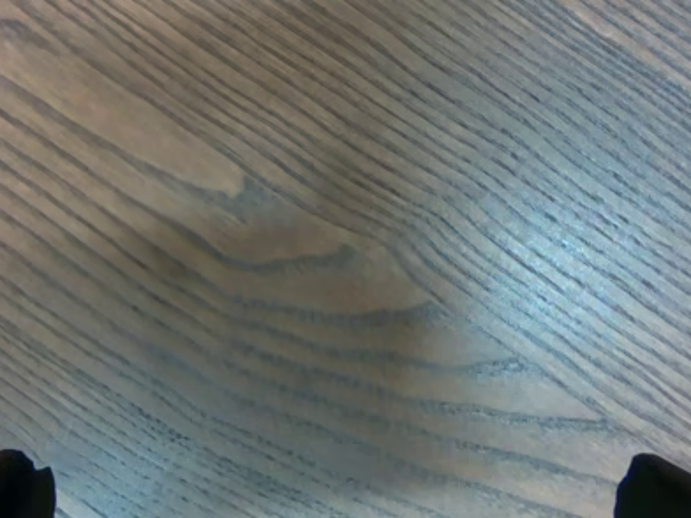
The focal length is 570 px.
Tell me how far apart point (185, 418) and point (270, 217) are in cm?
7.0

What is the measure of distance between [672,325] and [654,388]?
20 mm

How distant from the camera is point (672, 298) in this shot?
0.176 metres

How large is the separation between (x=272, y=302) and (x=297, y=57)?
0.074 metres

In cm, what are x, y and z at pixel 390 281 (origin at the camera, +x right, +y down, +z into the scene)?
(1.3, 0.7, 17.6)

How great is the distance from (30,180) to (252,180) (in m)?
0.071

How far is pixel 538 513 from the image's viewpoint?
7.15 inches

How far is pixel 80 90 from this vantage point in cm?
17.4

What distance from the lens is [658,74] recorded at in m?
0.171

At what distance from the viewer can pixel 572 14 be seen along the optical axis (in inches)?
6.70

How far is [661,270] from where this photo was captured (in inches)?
6.90

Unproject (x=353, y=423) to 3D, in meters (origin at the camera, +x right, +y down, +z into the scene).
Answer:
(0.002, 0.052, 0.180)

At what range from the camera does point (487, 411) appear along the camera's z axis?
179mm

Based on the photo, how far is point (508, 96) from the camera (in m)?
0.172

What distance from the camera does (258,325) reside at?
0.178m

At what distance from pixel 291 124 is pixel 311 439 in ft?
0.324

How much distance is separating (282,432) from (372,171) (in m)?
0.087

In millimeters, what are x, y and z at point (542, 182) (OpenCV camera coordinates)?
(58, -23, 174)
